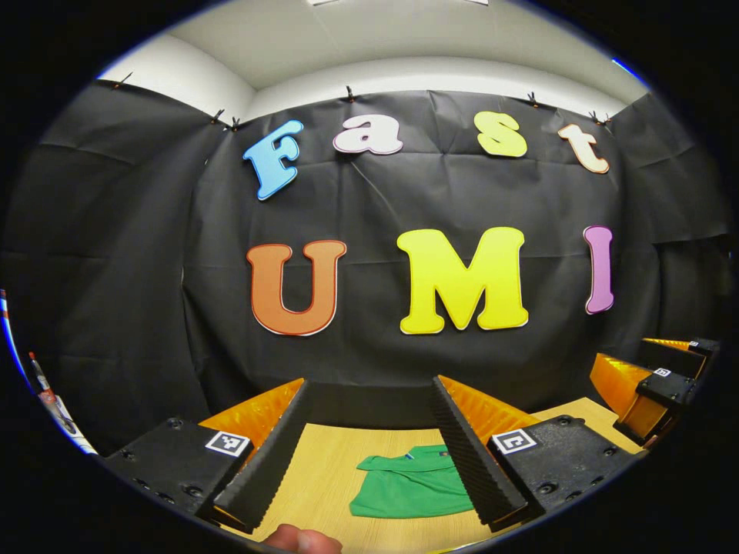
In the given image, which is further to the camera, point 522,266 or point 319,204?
point 319,204

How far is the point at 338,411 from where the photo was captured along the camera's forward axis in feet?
1.918

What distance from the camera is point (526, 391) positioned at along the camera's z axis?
51.9cm

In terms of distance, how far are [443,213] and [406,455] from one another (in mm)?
700

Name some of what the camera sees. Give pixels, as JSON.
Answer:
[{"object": "green shirt", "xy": [409, 488]}, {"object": "wooden table", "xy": [326, 477]}]

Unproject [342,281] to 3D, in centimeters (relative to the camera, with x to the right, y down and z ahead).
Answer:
(-6.8, 1.2, 62.2)

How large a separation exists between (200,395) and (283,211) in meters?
0.735

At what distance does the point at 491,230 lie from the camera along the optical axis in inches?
22.20

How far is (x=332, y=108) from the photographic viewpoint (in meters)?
0.711

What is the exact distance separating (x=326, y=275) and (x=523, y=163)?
2.333 ft

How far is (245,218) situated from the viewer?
2.328 feet

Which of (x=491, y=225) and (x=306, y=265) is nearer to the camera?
(x=491, y=225)

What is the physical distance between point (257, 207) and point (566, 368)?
1113 millimetres

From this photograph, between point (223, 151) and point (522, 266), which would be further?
point (223, 151)

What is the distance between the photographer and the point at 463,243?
0.579 m

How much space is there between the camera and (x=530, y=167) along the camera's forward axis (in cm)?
57.6

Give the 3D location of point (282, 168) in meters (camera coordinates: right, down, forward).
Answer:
(-0.290, -0.415, 0.714)

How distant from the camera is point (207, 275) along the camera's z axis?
63.7 cm
